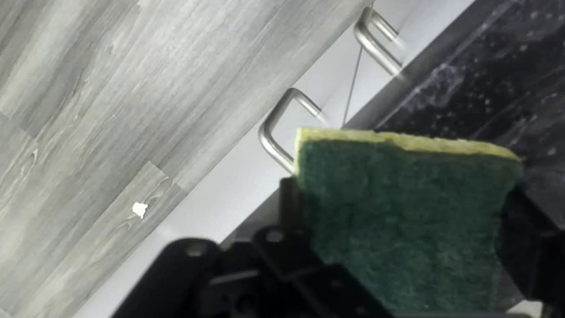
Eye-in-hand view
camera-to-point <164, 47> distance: 1.15 metres
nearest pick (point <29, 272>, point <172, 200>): point <172, 200>
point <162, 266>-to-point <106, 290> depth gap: 1.35 metres
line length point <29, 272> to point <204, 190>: 0.70 metres
